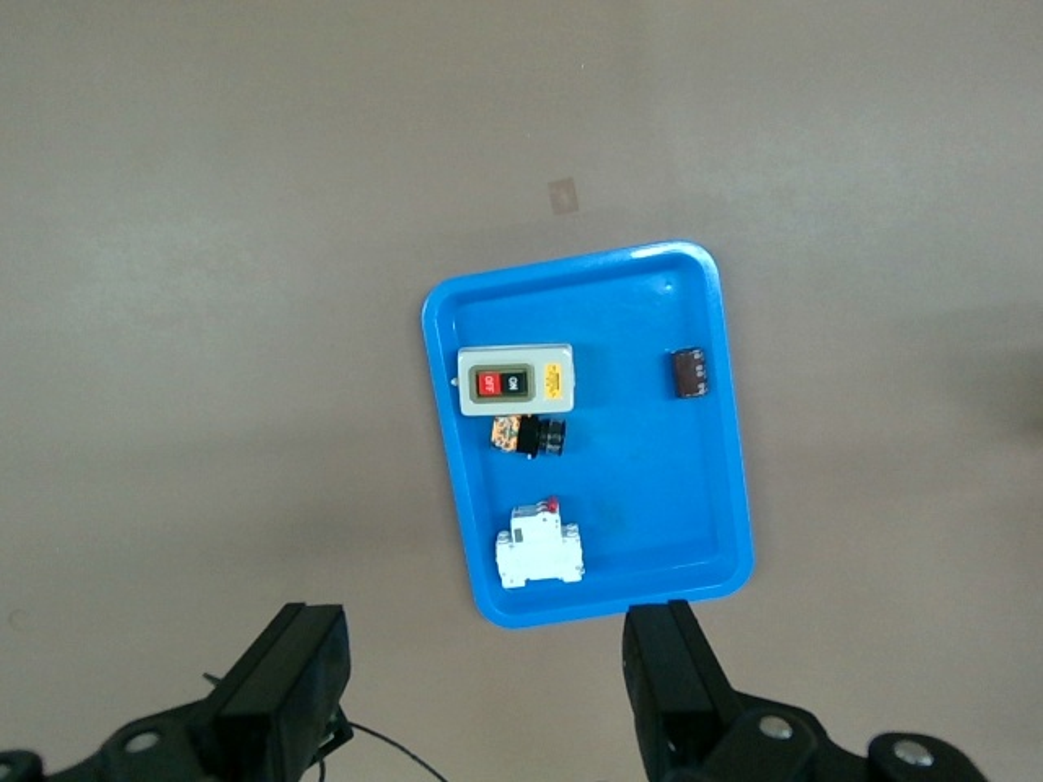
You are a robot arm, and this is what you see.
The physical width of the blue tray comes out to 0.26 m.
